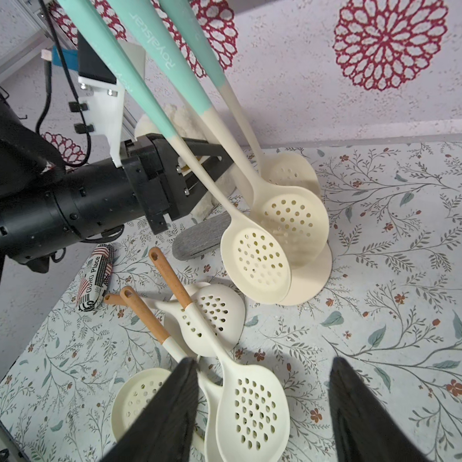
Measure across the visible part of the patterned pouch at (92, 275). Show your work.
True size: about 6.8 cm
Opposite edges: (81, 272), (108, 281)
Size in the image = sqrt((108 - 81)^2 + (281 - 272)^2) = 28 px
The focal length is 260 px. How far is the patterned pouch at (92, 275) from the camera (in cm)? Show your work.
Depth = focal length * true size / size in the image = 260 * 6.8 / 28 = 63.1 cm
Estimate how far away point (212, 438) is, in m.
0.346
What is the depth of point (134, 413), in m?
0.389
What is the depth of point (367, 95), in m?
0.517
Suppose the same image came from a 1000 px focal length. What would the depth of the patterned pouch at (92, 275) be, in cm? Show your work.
Depth = focal length * true size / size in the image = 1000 * 6.8 / 28 = 242.9 cm
